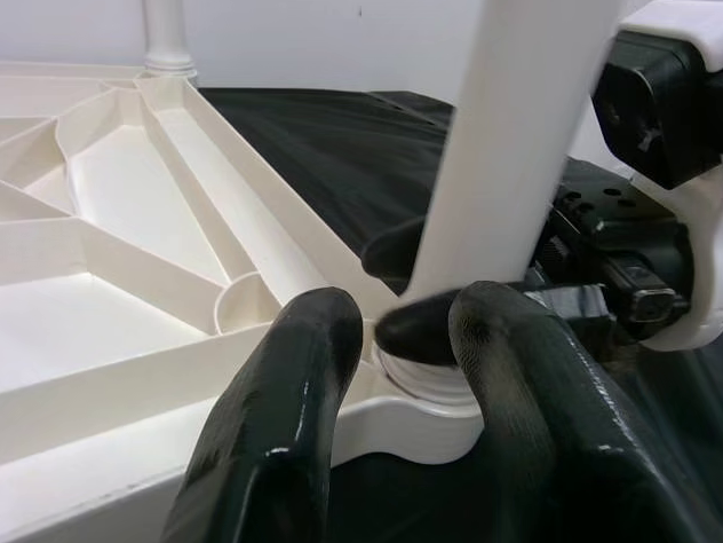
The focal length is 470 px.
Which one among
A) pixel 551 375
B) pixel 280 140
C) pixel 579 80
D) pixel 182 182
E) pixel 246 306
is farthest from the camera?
pixel 280 140

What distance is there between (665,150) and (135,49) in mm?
483

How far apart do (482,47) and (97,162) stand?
11.20 inches

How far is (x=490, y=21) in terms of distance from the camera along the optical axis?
0.388 feet

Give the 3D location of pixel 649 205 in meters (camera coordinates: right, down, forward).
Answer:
(0.095, -0.022, 0.153)

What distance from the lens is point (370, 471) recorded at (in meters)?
0.17

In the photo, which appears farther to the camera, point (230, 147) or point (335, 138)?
point (335, 138)

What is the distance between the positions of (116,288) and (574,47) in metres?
0.20

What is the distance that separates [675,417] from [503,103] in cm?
19.0

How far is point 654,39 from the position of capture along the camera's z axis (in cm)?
12.4

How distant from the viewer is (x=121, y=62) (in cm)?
45.5

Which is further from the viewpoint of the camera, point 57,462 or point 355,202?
point 355,202

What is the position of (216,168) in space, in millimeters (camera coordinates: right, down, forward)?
(-99, -70, 321)

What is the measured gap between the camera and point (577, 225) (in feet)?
0.50

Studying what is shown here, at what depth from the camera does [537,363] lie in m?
0.07

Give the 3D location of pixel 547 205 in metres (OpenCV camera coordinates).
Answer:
(0.057, -0.020, 0.144)

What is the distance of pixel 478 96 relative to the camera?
0.416 feet

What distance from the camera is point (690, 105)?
122 millimetres

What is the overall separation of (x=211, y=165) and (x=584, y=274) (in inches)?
10.08

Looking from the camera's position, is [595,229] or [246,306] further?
[246,306]

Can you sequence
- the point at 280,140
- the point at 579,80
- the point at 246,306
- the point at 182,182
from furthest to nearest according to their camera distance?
the point at 280,140
the point at 182,182
the point at 246,306
the point at 579,80

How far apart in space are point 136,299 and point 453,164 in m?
0.15

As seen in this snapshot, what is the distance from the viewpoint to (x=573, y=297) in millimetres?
138
